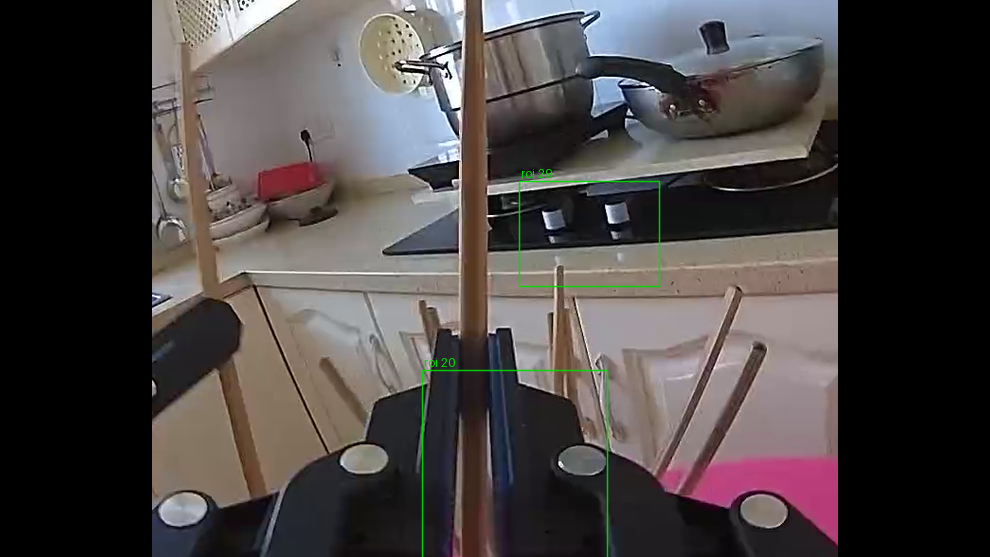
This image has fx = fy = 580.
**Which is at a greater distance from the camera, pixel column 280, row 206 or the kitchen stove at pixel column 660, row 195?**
Pixel column 280, row 206 is further away.

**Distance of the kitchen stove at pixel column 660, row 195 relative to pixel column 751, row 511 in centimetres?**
Looks like 77.3 cm.

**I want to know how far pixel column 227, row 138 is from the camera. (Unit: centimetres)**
The camera is 164.2 cm from pixel column 227, row 138.

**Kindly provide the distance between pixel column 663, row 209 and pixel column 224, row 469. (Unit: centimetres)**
The distance is about 101.6 cm.

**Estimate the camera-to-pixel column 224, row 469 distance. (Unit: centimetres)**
It's 111.7 cm away.

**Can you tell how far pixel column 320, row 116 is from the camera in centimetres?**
168.3 cm or so.

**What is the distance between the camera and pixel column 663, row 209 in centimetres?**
I'd estimate 74.6 cm.

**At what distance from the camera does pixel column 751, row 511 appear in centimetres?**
Depth: 7.2 cm.

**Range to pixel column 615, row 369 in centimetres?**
The depth is 70.2 cm.

